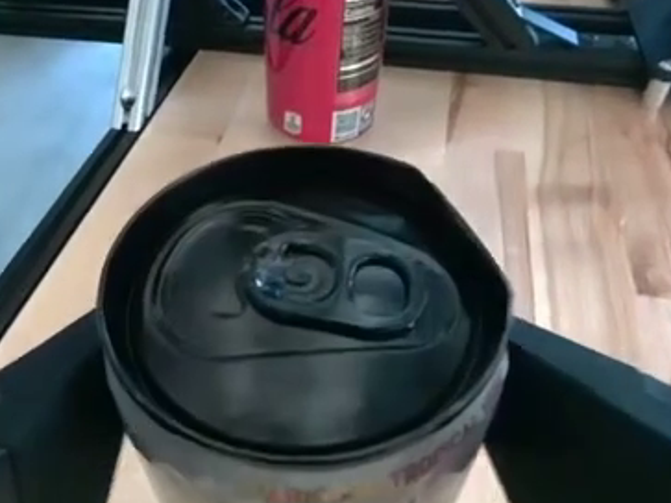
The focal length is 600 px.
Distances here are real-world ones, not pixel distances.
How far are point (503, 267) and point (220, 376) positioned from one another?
0.792 ft

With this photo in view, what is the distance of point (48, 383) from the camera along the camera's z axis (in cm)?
6.7

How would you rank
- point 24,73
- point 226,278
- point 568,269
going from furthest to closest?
point 24,73 > point 568,269 > point 226,278

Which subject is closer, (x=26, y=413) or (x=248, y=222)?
(x=26, y=413)

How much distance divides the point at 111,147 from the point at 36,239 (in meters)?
0.084

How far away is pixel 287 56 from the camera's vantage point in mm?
309

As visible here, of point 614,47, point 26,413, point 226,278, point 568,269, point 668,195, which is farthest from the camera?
point 614,47

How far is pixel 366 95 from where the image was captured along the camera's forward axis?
1.086 feet

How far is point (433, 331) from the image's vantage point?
7.8cm

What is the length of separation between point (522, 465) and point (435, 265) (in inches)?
1.21

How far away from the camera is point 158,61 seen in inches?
14.91

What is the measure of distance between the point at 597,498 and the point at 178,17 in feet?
1.397

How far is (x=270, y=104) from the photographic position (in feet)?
1.128

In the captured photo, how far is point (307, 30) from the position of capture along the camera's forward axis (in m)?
0.294

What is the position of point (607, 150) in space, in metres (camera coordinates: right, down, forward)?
(0.153, -0.058, 0.362)

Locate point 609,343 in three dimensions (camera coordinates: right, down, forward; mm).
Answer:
(112, 38, 269)

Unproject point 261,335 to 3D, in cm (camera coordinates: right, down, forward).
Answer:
(-0.9, 1.1, 7.5)

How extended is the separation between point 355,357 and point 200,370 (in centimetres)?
1.9

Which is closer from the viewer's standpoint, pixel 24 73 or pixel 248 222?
pixel 248 222

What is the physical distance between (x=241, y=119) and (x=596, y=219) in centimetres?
20.9

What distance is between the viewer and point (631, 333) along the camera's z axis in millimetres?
272

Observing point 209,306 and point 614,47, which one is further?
point 614,47

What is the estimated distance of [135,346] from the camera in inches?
3.03
